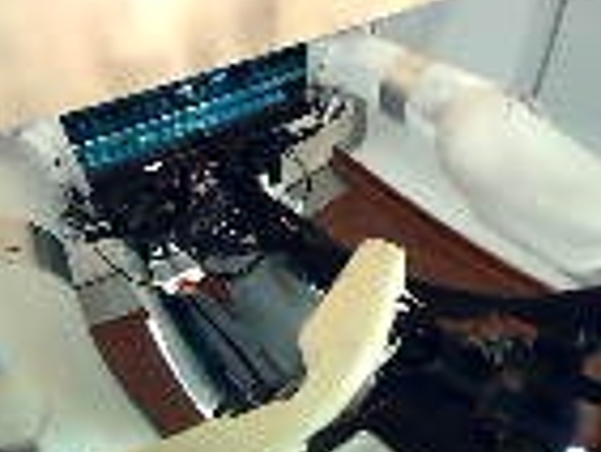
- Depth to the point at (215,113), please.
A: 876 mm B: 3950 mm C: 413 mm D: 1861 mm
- C
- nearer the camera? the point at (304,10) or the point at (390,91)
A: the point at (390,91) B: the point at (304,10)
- B
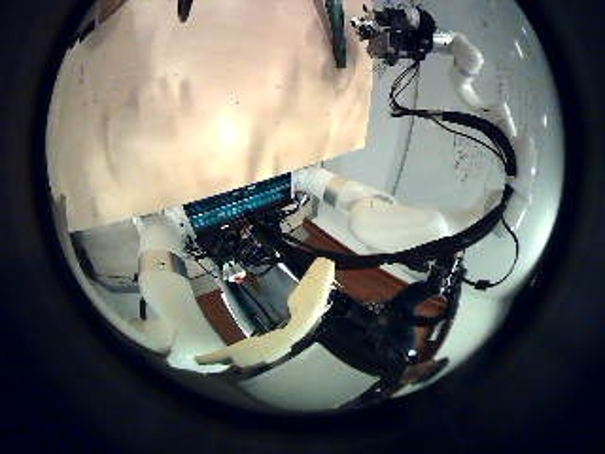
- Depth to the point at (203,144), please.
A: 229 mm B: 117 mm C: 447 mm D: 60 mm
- A
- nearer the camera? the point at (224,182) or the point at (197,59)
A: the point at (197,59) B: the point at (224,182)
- A
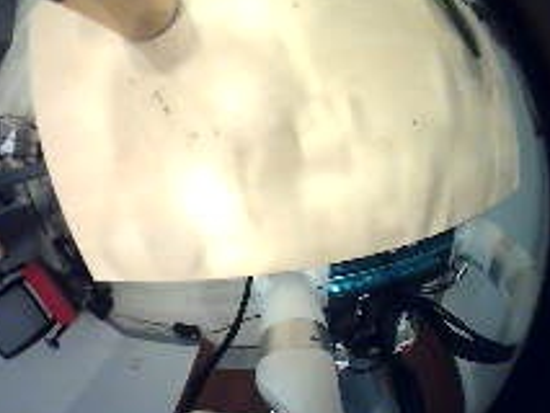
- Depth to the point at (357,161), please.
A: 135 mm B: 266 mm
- B
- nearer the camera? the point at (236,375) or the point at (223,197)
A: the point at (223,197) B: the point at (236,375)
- A
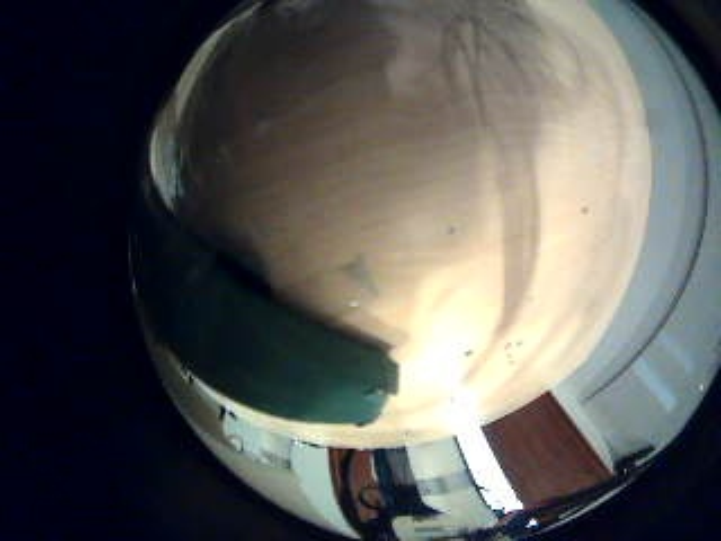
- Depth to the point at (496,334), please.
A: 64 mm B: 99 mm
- A
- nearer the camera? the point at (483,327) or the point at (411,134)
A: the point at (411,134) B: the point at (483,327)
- A
